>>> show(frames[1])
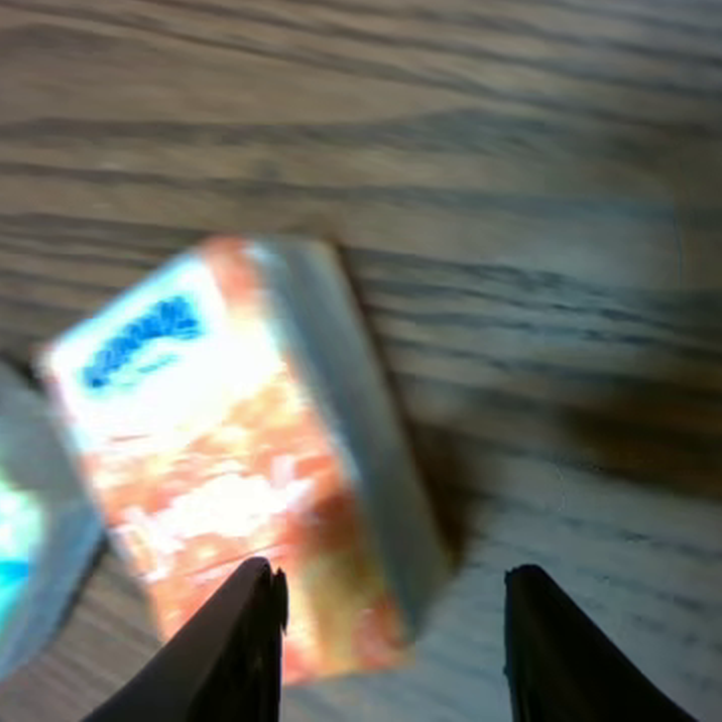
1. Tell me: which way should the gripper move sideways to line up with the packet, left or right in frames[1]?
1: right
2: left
2
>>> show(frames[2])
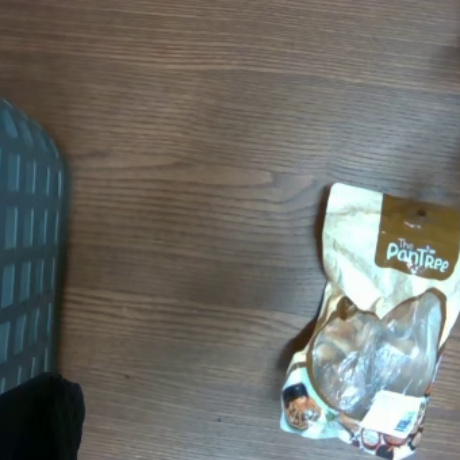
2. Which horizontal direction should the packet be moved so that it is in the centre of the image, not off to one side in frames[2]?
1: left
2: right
1
